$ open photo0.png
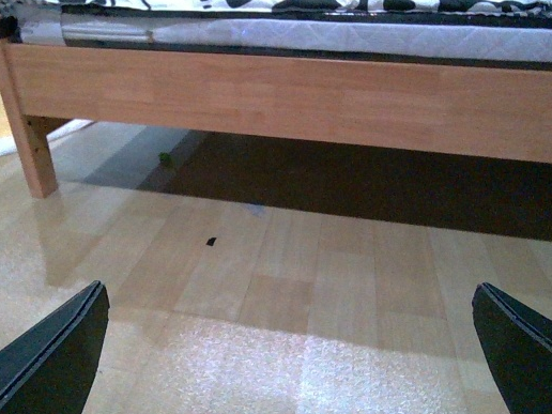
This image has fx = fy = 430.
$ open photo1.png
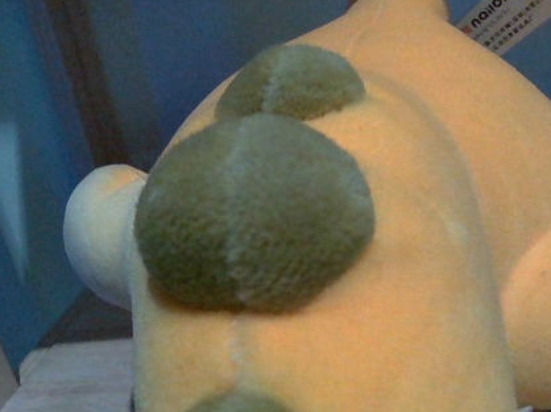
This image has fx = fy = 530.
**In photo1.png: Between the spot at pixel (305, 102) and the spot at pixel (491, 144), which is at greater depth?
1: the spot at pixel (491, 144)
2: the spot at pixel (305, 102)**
1: the spot at pixel (491, 144)

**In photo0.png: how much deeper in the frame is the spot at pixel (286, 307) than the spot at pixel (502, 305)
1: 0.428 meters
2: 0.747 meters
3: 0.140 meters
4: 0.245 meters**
2: 0.747 meters

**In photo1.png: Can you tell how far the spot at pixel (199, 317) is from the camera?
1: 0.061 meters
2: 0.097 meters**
1: 0.061 meters

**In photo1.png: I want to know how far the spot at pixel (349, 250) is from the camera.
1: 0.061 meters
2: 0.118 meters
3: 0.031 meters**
1: 0.061 meters

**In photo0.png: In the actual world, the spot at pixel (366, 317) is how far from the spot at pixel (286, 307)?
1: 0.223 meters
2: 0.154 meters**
2: 0.154 meters

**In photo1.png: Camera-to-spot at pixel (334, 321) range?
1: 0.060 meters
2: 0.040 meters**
1: 0.060 meters

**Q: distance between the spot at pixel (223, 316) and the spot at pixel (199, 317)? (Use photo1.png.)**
0.003 meters

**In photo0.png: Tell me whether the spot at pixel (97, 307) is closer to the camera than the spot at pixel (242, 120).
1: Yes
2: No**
1: Yes

